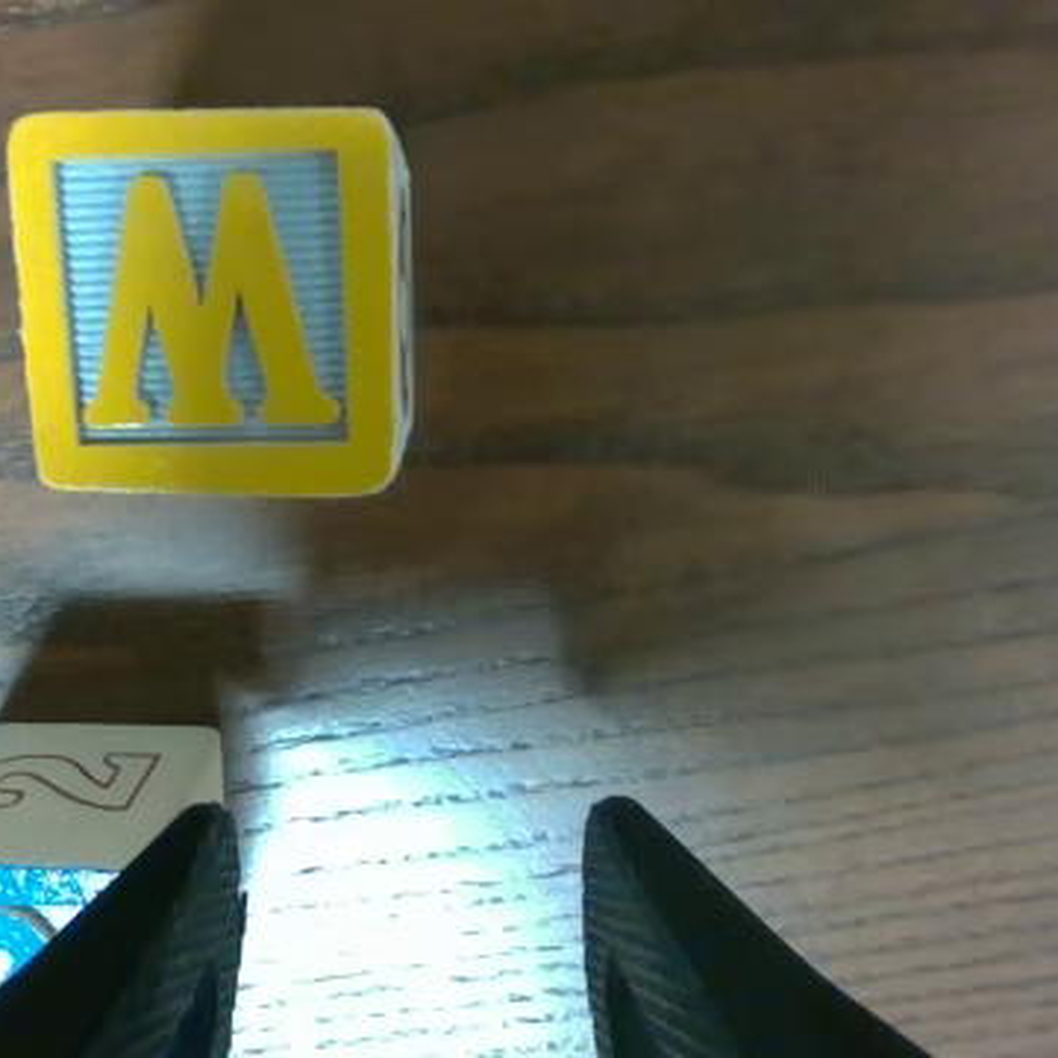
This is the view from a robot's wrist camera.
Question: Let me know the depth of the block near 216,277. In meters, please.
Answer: 0.075 meters.

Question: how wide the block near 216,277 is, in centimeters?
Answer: 3.1 centimeters.

